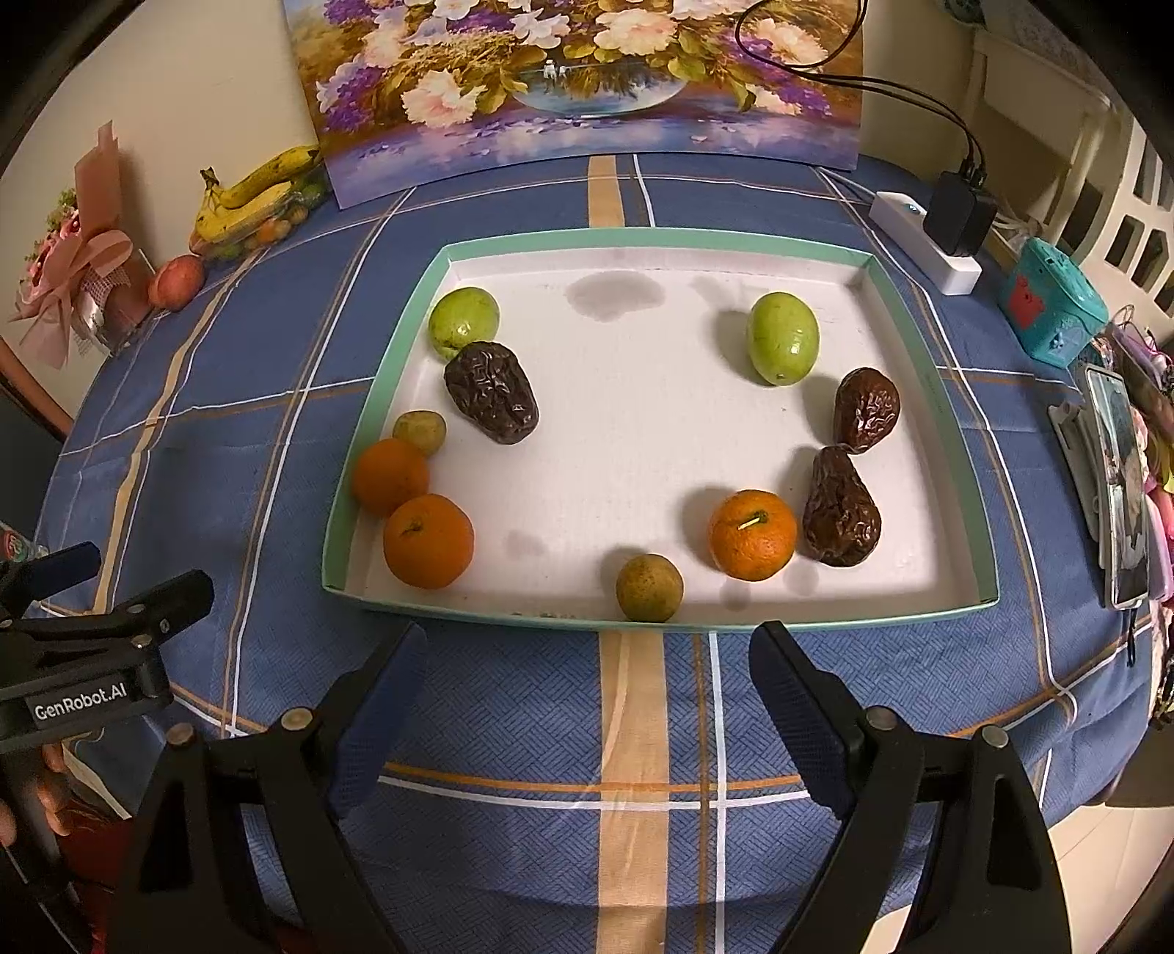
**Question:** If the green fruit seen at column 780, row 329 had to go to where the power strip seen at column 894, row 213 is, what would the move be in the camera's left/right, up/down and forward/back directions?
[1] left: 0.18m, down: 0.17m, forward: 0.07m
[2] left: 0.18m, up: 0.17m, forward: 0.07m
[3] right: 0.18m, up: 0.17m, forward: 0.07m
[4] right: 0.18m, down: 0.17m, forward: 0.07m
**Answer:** [3] right: 0.18m, up: 0.17m, forward: 0.07m

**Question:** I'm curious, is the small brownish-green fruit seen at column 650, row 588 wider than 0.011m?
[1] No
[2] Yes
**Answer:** [2] Yes

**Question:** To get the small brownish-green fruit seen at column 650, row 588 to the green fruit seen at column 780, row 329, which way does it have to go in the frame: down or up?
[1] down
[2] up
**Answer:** [2] up

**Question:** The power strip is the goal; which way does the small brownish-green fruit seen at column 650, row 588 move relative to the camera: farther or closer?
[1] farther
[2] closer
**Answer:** [1] farther

